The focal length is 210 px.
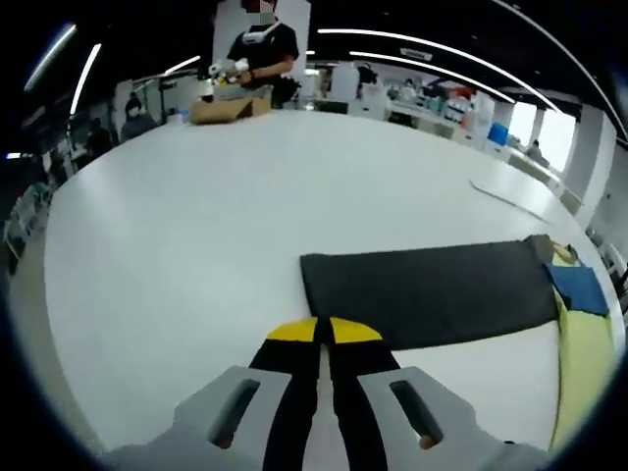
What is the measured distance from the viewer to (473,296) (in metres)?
0.149

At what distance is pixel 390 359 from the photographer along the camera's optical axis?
6.8cm

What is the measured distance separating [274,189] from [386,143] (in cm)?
41.5

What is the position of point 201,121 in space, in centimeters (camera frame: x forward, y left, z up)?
(74.9, 56.4, 51.4)

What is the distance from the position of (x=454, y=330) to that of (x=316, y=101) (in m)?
2.557

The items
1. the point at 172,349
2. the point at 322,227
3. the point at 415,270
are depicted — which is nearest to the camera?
the point at 172,349

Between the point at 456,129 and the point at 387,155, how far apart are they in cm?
199.8

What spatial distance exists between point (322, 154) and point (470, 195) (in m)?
0.322

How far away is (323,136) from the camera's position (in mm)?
559

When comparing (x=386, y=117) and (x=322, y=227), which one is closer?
(x=322, y=227)

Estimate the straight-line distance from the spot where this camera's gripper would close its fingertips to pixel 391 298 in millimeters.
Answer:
61

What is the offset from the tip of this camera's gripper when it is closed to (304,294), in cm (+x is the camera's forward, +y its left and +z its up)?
(3.1, 1.1, 0.2)

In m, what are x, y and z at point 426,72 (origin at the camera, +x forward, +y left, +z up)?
(4.010, -2.906, 4.476)

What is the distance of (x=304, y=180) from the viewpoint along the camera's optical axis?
318 mm

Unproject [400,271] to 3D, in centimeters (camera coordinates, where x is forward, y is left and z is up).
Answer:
(17.3, -6.9, -3.5)

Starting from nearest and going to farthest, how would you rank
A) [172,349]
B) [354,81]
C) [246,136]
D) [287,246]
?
[172,349]
[287,246]
[246,136]
[354,81]

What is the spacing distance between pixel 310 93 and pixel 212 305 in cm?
255.6

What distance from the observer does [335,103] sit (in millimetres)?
2052

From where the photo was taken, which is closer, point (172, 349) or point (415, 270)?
point (172, 349)

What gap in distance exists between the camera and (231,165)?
36.5 cm

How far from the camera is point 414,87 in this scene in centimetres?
441.5

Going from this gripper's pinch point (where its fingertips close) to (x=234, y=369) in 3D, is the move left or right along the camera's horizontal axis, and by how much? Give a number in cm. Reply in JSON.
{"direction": "left", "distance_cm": 3.0}

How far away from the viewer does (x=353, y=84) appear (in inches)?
73.13

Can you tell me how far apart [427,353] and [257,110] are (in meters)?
1.015

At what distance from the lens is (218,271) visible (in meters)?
0.166

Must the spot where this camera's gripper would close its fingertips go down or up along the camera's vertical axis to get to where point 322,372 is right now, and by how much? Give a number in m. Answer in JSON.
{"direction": "down", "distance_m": 0.036}
